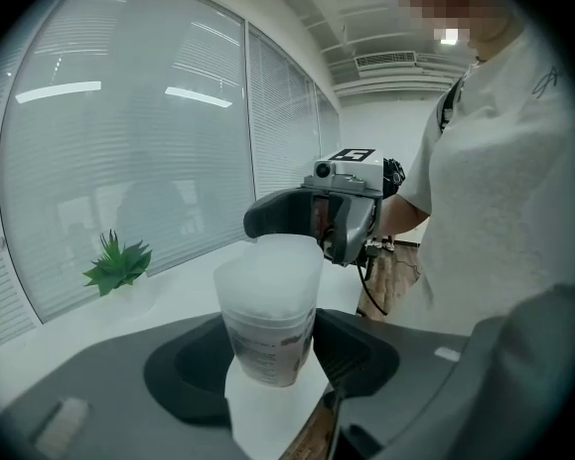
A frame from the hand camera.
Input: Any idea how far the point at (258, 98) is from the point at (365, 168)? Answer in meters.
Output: 0.974 m
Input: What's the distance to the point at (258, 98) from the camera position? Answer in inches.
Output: 29.4 in
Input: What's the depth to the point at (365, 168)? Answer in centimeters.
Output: 16.0 cm
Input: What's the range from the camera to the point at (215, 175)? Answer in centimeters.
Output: 61.5 cm
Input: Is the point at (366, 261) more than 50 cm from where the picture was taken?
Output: Yes
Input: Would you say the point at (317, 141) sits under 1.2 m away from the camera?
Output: No
